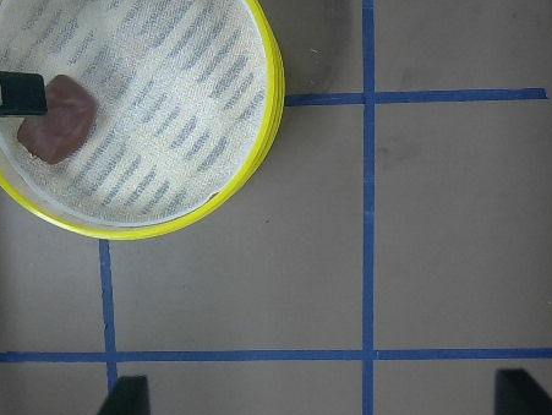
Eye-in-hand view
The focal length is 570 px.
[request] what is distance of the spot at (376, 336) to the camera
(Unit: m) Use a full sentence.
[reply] The camera is separated from the spot at (376, 336) by 0.535 m.
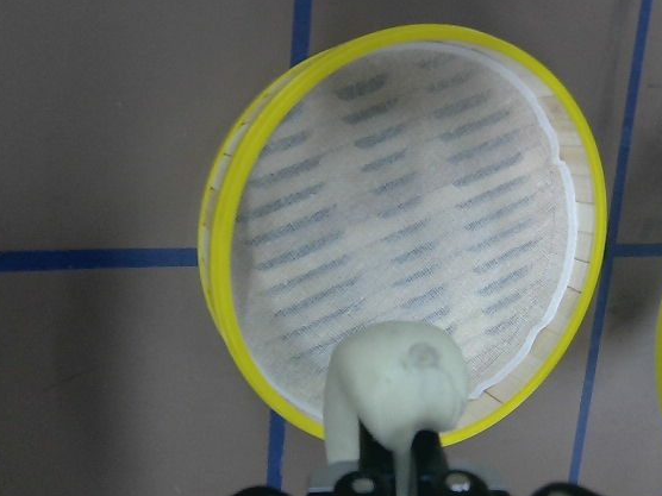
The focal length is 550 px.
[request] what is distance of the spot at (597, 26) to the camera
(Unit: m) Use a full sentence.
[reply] The camera is separated from the spot at (597, 26) by 0.354 m.
